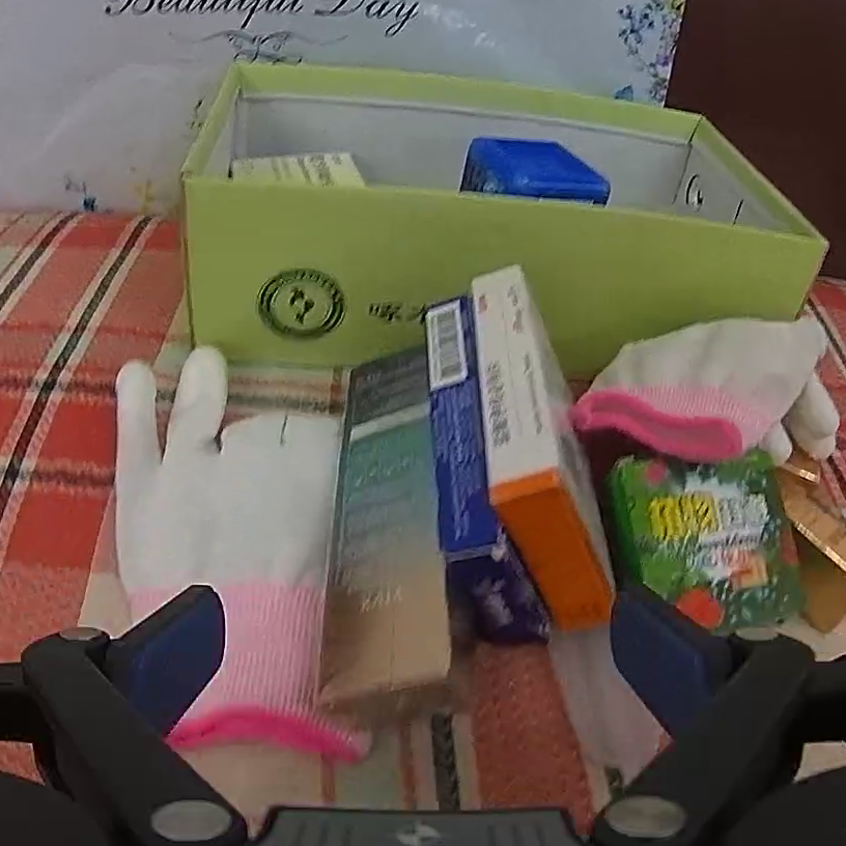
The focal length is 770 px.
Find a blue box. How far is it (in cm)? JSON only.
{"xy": [536, 168], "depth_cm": 33.5}
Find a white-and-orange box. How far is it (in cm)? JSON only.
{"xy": [536, 443], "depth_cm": 20.0}
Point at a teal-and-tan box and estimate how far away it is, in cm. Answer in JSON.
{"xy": [385, 525], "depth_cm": 22.5}
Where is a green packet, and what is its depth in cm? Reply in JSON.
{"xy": [702, 536], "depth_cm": 24.0}
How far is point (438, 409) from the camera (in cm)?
23.5
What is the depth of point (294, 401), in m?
0.31
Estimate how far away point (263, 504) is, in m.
0.25
